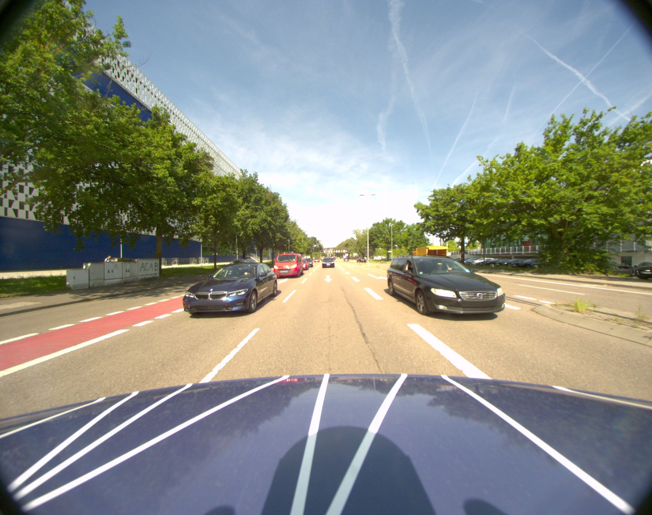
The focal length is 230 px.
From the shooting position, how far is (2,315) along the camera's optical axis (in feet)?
24.5

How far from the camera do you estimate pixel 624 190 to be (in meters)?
13.8

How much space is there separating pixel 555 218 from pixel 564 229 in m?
5.87

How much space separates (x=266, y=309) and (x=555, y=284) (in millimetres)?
16231

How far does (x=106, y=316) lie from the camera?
7.43 m

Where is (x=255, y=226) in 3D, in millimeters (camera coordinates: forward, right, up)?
(34872, -10969, 5099)

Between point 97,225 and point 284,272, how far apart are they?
41.5ft

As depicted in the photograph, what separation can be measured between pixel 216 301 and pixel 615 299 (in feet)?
45.0

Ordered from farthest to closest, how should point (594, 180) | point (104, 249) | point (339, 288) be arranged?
point (104, 249) → point (594, 180) → point (339, 288)

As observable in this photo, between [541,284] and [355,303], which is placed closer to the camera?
[355,303]

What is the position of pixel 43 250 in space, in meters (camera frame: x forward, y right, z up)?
(22.56, -27.97, 0.98)

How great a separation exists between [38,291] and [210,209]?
33.6 ft

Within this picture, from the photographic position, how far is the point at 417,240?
4870 centimetres

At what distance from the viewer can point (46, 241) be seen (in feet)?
75.0

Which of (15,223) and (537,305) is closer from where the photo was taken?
(537,305)

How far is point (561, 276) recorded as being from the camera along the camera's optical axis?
16569 millimetres

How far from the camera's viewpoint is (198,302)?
5.81 meters

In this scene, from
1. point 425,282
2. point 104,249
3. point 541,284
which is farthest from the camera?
point 104,249

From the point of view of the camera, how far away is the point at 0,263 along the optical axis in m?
19.6

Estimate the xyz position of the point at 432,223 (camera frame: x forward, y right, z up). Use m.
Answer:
(29.53, 13.56, 4.76)

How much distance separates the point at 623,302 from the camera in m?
7.87

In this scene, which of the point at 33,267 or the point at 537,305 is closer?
the point at 537,305

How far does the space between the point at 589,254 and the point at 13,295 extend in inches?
1407
